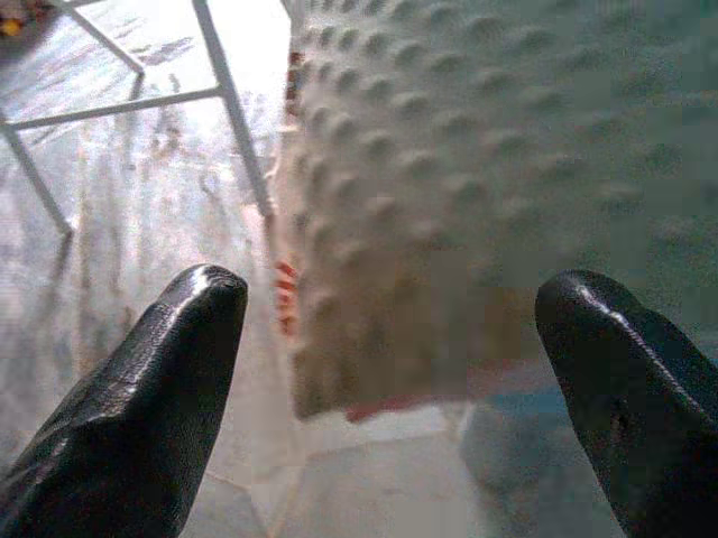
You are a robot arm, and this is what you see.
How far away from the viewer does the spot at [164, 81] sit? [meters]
0.976 m.
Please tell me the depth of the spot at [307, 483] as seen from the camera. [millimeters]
511 mm.
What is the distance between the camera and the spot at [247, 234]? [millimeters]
719 mm.
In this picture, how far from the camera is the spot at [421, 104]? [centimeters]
13.3 cm.
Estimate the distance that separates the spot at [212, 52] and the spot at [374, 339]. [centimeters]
58.5 cm.
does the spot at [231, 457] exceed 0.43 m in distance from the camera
Yes.
